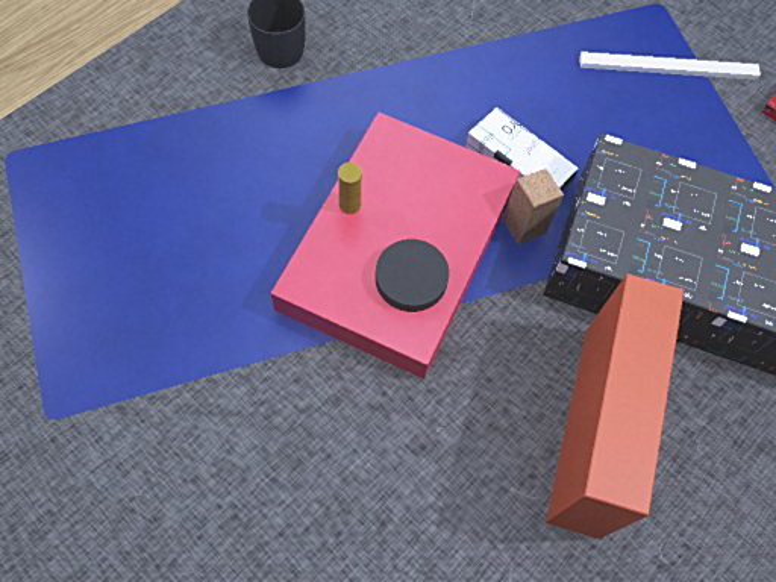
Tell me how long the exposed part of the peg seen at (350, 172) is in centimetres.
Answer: 4
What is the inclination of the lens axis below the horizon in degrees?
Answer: 65
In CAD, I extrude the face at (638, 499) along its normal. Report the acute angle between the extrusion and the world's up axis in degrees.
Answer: 0
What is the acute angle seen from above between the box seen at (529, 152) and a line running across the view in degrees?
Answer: 43
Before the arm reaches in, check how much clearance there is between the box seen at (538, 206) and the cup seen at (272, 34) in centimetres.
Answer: 22
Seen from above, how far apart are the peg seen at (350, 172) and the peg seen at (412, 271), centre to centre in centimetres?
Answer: 7
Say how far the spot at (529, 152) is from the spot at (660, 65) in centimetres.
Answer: 16
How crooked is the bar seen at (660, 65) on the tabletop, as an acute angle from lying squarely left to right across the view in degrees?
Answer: 3
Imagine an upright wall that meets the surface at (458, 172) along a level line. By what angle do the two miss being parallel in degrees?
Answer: 90
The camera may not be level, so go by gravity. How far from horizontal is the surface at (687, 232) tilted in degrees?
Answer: 0
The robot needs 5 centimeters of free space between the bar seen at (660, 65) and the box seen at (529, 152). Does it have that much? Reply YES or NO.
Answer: YES
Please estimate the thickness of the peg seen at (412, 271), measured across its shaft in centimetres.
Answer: 5
